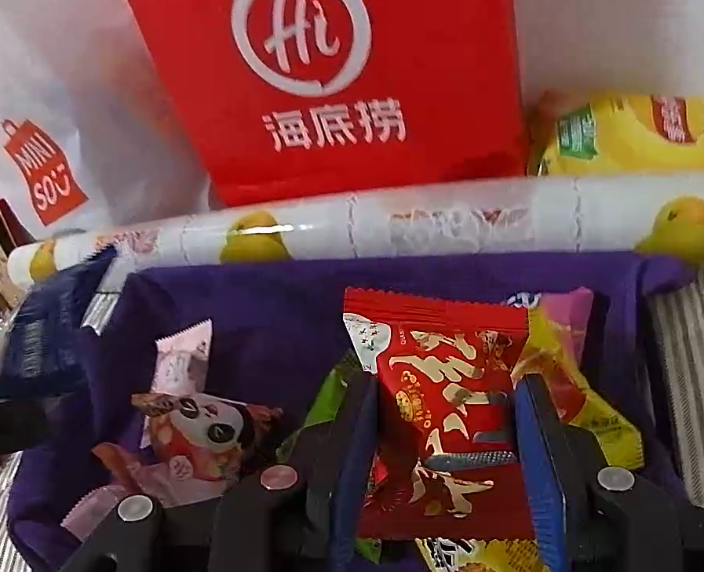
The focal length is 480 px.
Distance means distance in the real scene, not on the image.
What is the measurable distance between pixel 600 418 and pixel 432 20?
205 mm

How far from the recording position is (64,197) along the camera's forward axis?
35.3 cm

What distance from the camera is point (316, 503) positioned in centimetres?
7.6

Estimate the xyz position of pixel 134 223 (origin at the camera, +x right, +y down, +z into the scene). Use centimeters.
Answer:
(-17.9, -4.8, 36.5)

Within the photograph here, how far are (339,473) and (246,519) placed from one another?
0.020m

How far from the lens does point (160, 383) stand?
0.898 ft

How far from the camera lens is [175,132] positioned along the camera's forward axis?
0.352 metres

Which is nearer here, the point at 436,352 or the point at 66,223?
the point at 436,352

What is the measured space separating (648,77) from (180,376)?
0.389 meters

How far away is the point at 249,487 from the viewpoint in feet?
0.262

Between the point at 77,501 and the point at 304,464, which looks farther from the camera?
the point at 77,501

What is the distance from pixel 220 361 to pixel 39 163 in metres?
0.246

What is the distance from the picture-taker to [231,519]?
7.1 cm

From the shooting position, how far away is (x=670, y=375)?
20.2 centimetres

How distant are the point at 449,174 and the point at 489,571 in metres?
0.223

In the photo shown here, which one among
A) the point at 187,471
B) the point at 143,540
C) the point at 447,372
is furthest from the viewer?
the point at 187,471

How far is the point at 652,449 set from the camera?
15.7 cm

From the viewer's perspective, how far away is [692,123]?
0.254m

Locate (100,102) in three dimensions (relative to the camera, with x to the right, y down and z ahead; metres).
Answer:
(-0.191, -0.128, 0.303)

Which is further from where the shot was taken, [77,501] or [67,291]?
[77,501]

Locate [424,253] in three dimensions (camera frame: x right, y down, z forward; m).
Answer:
(0.039, -0.018, 0.257)

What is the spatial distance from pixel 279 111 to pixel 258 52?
0.139ft

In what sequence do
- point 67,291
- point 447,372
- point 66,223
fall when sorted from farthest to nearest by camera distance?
point 66,223, point 67,291, point 447,372
